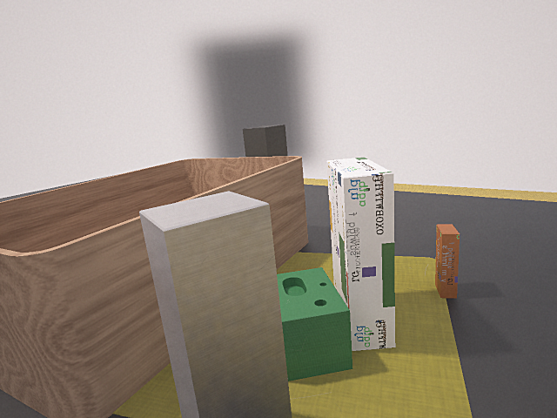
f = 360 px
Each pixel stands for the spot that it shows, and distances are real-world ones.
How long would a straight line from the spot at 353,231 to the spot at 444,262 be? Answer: 5.4 in.
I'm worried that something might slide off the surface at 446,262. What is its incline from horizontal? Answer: 90 degrees.
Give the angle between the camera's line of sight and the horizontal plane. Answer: 16 degrees.
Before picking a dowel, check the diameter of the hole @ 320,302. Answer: 0.4 in.
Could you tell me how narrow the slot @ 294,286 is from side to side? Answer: 0.7 in.
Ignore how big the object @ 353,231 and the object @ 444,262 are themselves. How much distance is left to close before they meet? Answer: 2.6 in.
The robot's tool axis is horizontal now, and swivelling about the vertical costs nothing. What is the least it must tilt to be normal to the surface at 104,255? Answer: 0 degrees.
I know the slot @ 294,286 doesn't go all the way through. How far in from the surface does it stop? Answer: 0.3 in.
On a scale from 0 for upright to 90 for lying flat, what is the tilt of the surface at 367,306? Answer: 0 degrees.
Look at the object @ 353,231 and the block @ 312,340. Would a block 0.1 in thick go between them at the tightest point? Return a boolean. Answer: True
